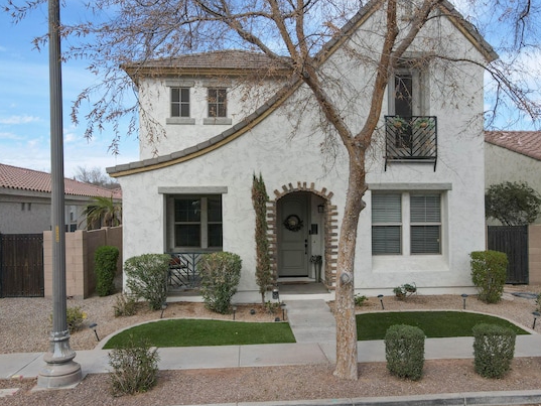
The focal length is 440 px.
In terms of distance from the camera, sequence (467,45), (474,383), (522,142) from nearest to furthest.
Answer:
(474,383), (467,45), (522,142)

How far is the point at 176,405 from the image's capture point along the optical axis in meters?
5.27

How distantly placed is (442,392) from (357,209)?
2.62 meters

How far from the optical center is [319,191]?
10556 millimetres

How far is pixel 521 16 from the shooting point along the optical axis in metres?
7.35

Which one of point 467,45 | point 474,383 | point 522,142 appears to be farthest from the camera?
point 522,142

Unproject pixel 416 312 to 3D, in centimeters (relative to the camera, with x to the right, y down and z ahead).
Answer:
(320, 240, 942)

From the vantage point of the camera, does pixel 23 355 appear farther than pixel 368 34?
No

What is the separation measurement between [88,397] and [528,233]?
40.4 ft

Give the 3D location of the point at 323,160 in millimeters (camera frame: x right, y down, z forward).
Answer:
(1296, -1022, 10572)

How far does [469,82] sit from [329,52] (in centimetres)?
523

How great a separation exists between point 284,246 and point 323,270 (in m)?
1.46

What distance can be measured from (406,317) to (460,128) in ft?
16.7

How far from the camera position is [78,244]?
11.6m

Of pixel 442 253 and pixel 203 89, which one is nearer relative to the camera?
pixel 442 253

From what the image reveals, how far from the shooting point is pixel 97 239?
12.9 metres

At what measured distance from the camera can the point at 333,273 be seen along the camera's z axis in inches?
414

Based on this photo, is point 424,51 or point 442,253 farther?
point 442,253

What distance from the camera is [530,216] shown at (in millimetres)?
13388

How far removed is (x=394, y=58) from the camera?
260 inches

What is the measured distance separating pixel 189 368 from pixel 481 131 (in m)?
8.46

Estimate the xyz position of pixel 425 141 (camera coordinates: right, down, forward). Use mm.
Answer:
(3905, -1543, 10934)

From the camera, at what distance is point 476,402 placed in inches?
212
